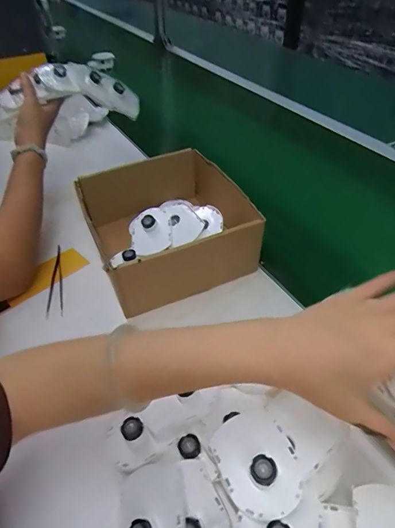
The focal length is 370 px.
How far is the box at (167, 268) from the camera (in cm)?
52.3
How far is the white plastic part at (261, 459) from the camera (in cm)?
28.8
